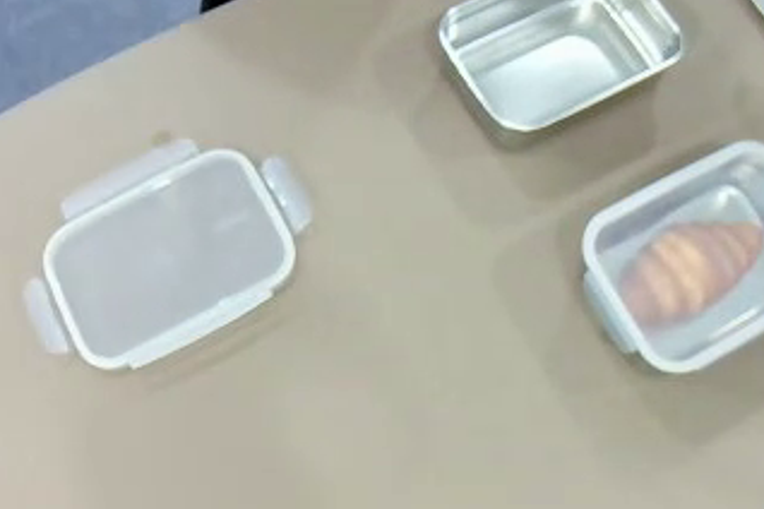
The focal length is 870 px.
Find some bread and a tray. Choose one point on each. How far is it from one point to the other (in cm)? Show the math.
Bread: at (690, 265), depth ≈ 62.8 cm
Tray: at (573, 32), depth ≈ 72.7 cm
Difference in the image plane ≈ 22.6 cm
Depth difference = 72.7 - 62.8 = 9.9 cm
Straight-line distance = √(difference in the image plane² + depth difference²) = √(22.6² + 9.9²) = 24.7 cm
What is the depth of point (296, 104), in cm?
70.0
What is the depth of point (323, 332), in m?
0.66
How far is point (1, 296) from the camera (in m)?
0.66
